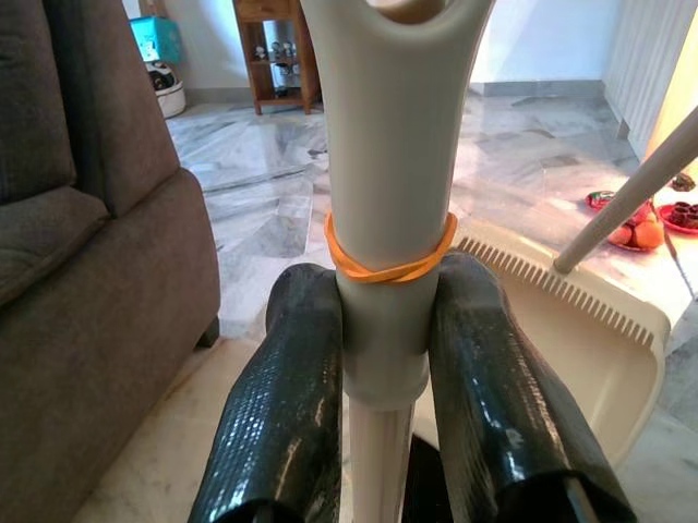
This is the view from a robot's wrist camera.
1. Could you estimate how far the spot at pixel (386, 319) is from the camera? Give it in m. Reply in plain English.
The z-distance from the camera to the spot at pixel (386, 319) is 0.085 m.
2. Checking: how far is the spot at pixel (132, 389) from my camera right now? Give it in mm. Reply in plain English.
The spot at pixel (132, 389) appears at a camera distance of 801 mm.
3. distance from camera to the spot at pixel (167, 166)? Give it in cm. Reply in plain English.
From where the picture was taken, the spot at pixel (167, 166) is about 85.3 cm away.
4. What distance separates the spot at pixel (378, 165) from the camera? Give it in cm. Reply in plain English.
Measured from the camera, the spot at pixel (378, 165) is 6.7 cm away.
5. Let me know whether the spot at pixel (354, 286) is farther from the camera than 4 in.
no
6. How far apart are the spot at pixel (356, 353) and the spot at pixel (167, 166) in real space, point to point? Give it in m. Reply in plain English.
The distance of the spot at pixel (356, 353) from the spot at pixel (167, 166) is about 0.860 m.
